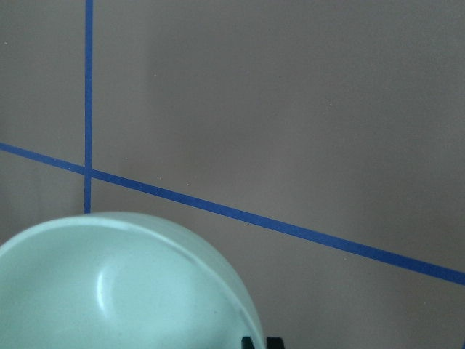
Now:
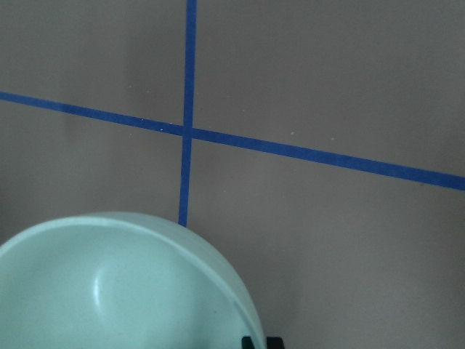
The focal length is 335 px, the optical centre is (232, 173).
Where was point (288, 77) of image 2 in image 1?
[155, 135]
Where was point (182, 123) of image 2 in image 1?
[83, 164]
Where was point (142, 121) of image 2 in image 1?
[55, 160]
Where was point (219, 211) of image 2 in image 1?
hidden
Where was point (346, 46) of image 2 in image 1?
[192, 115]
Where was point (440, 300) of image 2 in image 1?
[268, 317]
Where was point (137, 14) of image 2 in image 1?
[50, 76]
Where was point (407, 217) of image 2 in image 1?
[241, 249]
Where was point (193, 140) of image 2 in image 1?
[92, 179]
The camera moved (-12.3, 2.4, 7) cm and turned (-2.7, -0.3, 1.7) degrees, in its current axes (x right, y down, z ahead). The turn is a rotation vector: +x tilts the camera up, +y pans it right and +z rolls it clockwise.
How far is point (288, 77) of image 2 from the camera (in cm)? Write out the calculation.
Match in image 1: (155, 135)
Lens distortion: small
With the camera's turn undone = (155, 135) rotated by (2.7, 0.3, -1.7) degrees = (155, 121)
Disparity in x = 155 - 288 = -133 px
Pixels from centre = 155 - 232 = -77 px
Depth = (focal length * move right - pixels from centre * move ahead) / disparity = (335 * (-12.3) - (-77) * 7) / (-133) = (-4120.5 - (-539)) / (-133) = -3581.5 / (-133) = 26.9 cm
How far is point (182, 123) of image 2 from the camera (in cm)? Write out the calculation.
Match in image 1: (83, 164)
Lens distortion: small
With the camera's turn undone = (83, 164) rotated by (2.7, 0.3, -1.7) degrees = (84, 153)
Disparity in x = 84 - 182 = -98 px
Pixels from centre = 84 - 232 = -148 px
Depth = (focal length * move right - pixels from centre * move ahead) / disparity = (335 * (-12.3) - (-148) * 7) / (-98) = (-4120.5 - (-1036)) / (-98) = -3084.5 / (-98) = 31.5 cm
